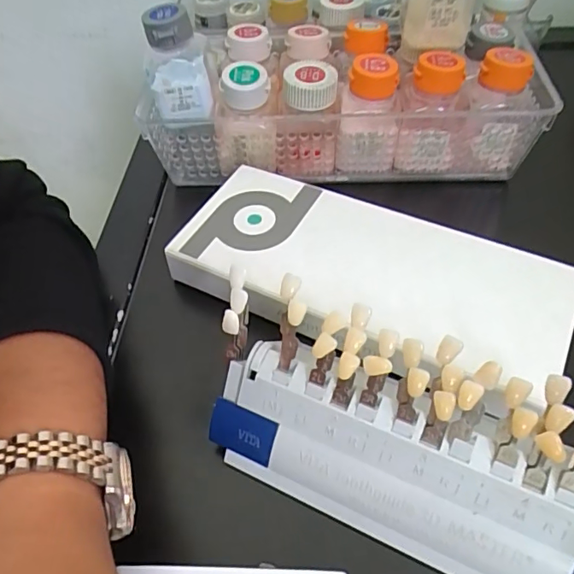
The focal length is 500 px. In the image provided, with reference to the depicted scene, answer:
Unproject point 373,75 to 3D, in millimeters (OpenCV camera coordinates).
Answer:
(54, -132, 314)

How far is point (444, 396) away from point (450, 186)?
205mm

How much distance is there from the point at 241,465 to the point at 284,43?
297mm

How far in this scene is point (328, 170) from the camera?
34.6cm

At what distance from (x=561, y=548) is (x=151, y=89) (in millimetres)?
337

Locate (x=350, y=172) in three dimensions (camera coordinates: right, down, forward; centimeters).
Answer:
(4.4, -7.9, 34.8)

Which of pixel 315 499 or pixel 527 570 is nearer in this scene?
pixel 527 570

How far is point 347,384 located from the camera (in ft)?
0.685

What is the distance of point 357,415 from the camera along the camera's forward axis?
20.5 cm

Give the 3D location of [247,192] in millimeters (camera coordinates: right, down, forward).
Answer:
(-25, -60, 317)

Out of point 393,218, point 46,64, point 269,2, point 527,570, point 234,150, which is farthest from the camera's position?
point 46,64

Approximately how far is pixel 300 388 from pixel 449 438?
0.063m

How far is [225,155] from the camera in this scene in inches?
13.22

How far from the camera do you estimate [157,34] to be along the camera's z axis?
316 mm

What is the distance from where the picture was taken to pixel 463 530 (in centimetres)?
19.5

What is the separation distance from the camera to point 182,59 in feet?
1.085

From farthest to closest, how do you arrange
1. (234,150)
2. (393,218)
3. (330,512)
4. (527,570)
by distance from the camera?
(234,150), (393,218), (330,512), (527,570)

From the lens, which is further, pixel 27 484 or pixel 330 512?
pixel 330 512

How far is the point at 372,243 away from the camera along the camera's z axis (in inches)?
11.27

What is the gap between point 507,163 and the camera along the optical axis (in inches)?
13.17

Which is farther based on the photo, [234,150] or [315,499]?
[234,150]

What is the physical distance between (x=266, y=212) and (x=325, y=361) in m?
0.126

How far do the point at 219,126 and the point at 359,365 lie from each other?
0.201 metres
